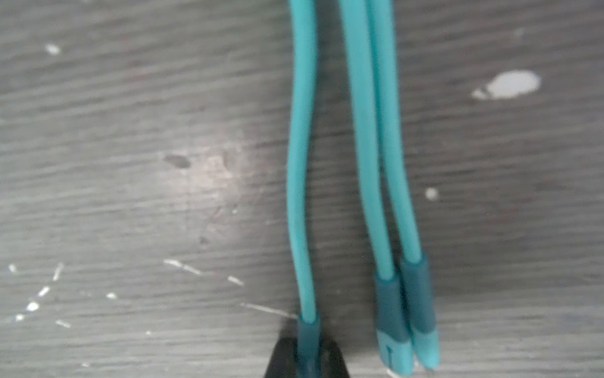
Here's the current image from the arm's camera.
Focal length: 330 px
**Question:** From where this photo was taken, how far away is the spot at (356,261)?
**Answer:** 0.077 metres

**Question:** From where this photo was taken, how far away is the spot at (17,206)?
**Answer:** 0.080 metres

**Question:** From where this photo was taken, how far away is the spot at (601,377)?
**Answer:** 0.088 metres

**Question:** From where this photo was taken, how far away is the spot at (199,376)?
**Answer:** 0.110 metres

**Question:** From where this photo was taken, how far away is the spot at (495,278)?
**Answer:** 0.074 metres

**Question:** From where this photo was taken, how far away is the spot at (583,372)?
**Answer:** 0.088 metres

